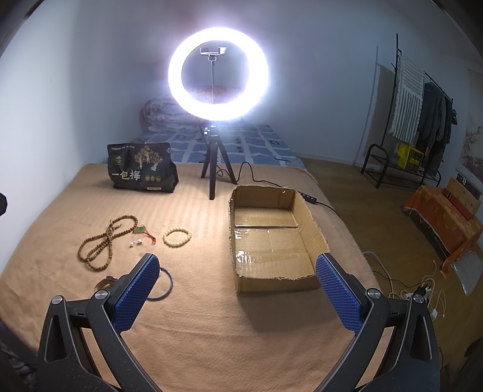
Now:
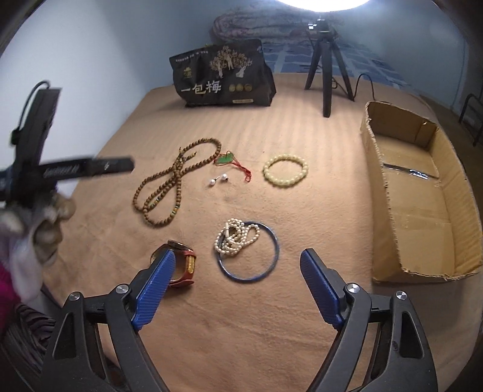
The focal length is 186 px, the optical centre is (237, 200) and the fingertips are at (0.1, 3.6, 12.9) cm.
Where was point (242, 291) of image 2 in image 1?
[153, 305]
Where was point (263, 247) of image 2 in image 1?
[163, 280]
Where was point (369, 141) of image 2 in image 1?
[229, 215]
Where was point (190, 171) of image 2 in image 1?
[117, 236]
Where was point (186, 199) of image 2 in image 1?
[115, 254]
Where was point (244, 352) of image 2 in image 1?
[160, 343]
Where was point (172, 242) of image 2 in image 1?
[108, 277]
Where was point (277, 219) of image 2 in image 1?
[171, 264]
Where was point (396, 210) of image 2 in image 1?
[252, 253]
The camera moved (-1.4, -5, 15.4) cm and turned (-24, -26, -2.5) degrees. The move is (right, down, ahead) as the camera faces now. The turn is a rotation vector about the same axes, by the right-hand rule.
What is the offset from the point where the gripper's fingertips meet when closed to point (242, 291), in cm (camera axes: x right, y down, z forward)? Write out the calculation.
Same point in image 1: (153, 305)
Lens distortion: too large to triangulate
Depth by eye ≈ 18.0 cm
Right of the camera ≈ 0.5 cm
Down from the camera ≈ 9.6 cm
Offset = (right, down, depth) − fingertips = (0.5, 9.6, 18.0) − (0.1, 3.6, 12.9) = (0.4, 6.0, 5.1) cm
Between the fingers? no
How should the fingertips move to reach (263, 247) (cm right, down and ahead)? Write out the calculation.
Same point in image 1: (163, 280)
Lens distortion: too large to triangulate
Depth by eye ≈ 20.2 cm
Right of the camera = (x − centre x) × depth / focal length = (263 − 237) × 20.2 / 186 = 2.8 cm
Down from the camera = (y − centre y) × depth / focal length = (247 − 200) × 20.2 / 186 = 5.1 cm
Offset = (right, down, depth) − fingertips = (2.8, 5.1, 20.2) − (0.1, 3.6, 12.9) = (2.7, 1.5, 7.3) cm
Between the fingers? no
